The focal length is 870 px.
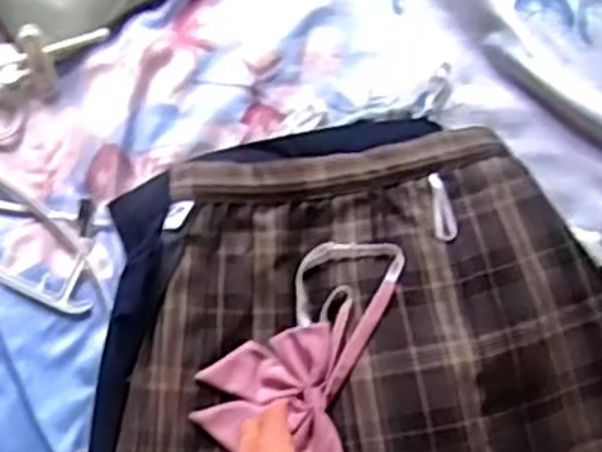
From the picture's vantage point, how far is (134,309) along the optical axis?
2.607 feet

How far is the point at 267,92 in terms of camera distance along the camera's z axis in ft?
2.913

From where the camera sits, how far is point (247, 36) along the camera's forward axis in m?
0.896

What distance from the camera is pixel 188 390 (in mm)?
792

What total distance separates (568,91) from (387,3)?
0.200 meters

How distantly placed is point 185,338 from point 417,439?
0.757 feet

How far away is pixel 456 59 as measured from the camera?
924 mm

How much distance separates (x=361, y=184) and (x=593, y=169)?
0.790ft

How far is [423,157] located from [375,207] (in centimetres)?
6.5

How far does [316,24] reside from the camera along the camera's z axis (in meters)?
0.920

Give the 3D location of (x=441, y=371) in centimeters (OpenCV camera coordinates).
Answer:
(12.7, 13.6, 79.5)

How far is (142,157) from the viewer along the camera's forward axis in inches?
33.85

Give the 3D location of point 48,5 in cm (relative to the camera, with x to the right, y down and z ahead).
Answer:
(-24.6, -20.7, 86.4)

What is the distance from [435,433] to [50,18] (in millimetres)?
539

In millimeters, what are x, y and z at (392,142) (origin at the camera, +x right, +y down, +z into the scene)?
(86, -76, 882)

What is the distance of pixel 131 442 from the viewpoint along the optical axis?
76.6 centimetres

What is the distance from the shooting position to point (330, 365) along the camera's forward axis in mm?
802
